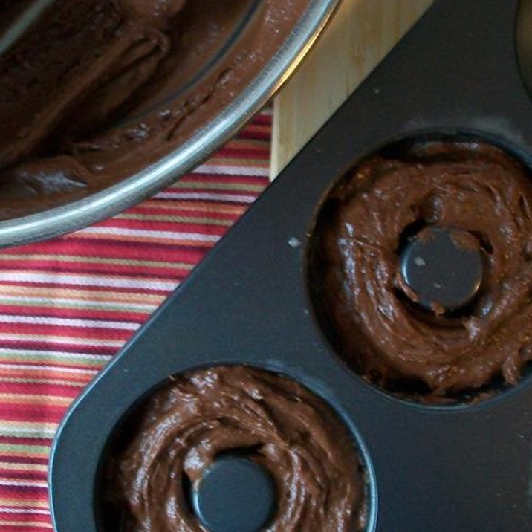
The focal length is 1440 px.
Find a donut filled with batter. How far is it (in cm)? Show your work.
Position in the image: (395, 307)
Edges: (427, 399), (446, 140)
Apparent size = √((446 − 427)² + (399 − 140)²) = 260 px
True size ≈ 8.0 cm
Depth = focal length × true size / apparent size = 1440 × 8.0 / 260 = 44.3 cm
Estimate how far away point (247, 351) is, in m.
0.43
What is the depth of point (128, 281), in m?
0.48
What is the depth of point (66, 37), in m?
0.45
